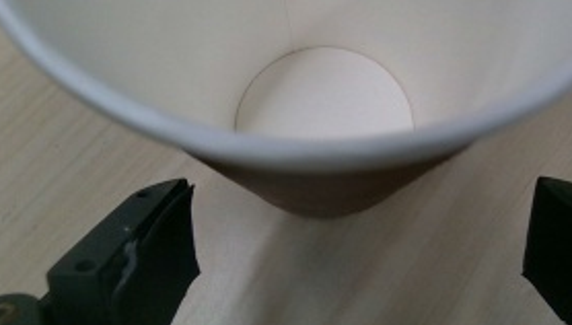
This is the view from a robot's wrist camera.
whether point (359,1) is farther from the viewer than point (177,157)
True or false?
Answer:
false
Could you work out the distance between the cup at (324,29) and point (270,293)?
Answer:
around 9 cm
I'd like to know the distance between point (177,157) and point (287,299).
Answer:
around 6 cm
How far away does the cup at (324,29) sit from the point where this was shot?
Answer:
around 15 cm
